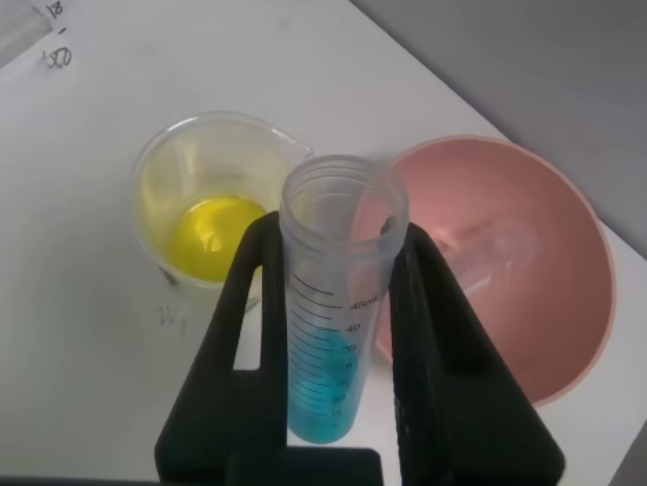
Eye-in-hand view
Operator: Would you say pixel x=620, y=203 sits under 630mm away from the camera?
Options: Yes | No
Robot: Yes
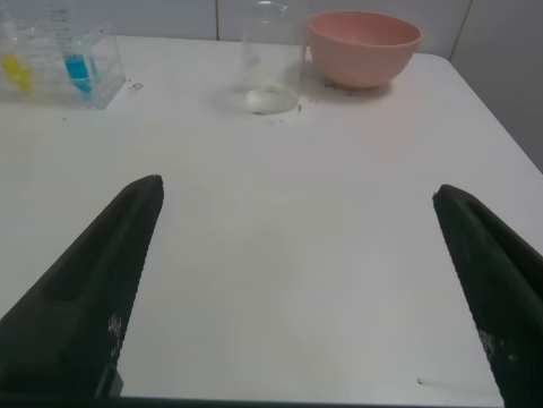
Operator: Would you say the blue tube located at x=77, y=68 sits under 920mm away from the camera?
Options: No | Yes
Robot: Yes
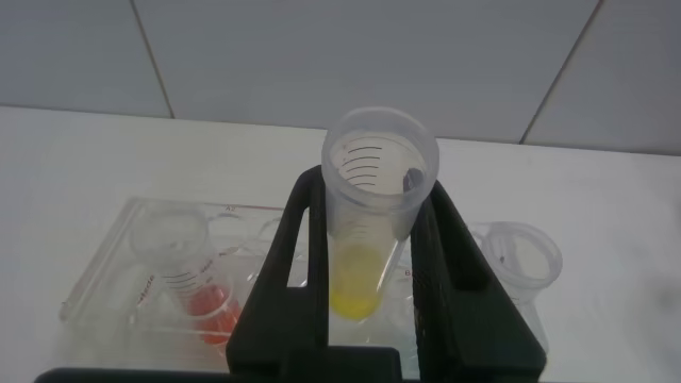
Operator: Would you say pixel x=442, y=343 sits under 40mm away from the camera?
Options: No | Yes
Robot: No
